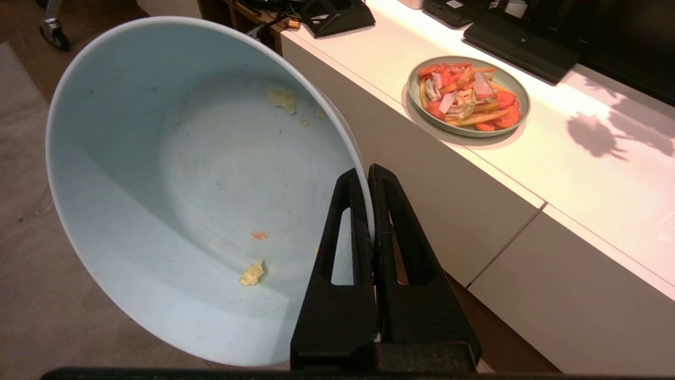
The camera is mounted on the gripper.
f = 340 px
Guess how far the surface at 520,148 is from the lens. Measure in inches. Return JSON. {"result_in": 20.5}
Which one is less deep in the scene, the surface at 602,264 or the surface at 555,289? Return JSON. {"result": "surface at 602,264"}
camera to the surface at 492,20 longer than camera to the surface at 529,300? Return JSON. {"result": true}
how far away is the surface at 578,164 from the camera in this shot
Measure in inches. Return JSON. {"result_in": 19.9}
